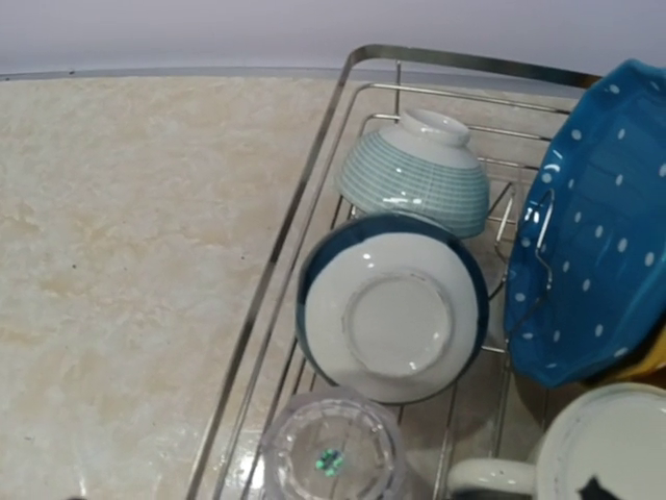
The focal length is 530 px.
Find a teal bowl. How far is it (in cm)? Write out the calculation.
Position in the image: (416, 177)
Endpoints: (350, 149), (489, 185)
Size in pixels = sqrt((489 - 350)**2 + (185 - 149)**2) = 144 px
Physical size ~ 9.6 cm
Depth = focal length * physical size / size in pixels = 530 * 9.6 / 144 = 35.3 cm
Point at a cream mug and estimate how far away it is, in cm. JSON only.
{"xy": [593, 448], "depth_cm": 22.1}
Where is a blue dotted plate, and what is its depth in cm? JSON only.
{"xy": [604, 240], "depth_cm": 28.3}
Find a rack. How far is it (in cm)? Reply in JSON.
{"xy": [312, 198], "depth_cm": 44.4}
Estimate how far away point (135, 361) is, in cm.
38.2
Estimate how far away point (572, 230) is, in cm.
32.6
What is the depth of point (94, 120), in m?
0.540
